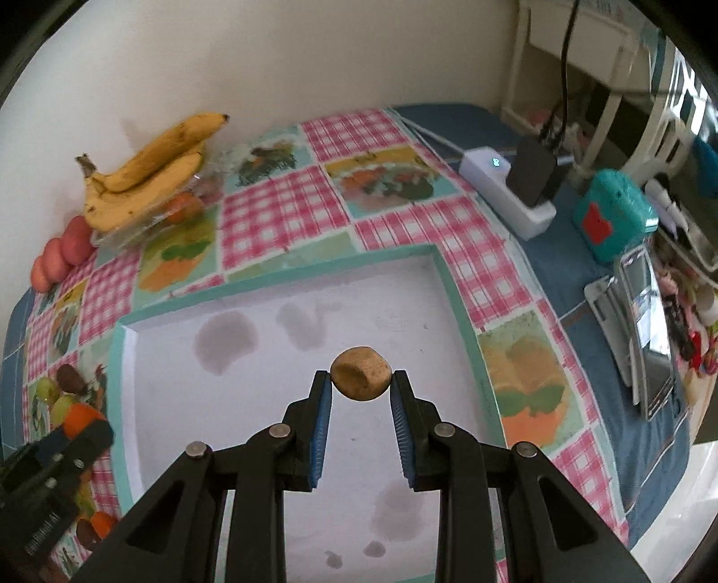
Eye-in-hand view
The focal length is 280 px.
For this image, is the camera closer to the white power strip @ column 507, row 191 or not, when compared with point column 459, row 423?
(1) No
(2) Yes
1
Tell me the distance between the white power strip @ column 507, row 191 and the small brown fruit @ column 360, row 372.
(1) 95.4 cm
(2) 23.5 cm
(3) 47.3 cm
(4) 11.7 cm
2
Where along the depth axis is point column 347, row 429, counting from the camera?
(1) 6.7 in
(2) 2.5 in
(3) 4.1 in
1
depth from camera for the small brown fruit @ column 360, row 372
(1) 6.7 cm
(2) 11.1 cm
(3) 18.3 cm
2
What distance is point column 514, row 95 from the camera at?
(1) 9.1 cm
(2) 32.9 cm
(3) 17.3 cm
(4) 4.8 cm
2
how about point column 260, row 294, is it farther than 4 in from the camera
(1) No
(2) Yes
2
